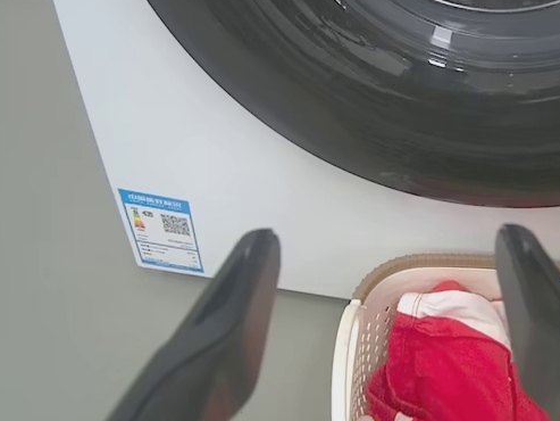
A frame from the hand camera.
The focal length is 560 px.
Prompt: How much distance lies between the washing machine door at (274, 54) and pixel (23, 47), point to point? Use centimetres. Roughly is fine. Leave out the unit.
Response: 81

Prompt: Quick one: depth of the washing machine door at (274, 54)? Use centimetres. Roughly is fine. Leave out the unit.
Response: 37

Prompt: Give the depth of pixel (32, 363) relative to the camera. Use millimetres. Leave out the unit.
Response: 622

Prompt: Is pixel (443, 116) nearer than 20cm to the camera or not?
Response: No

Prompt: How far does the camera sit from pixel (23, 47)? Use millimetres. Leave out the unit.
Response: 1030

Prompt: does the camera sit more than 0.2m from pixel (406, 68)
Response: Yes

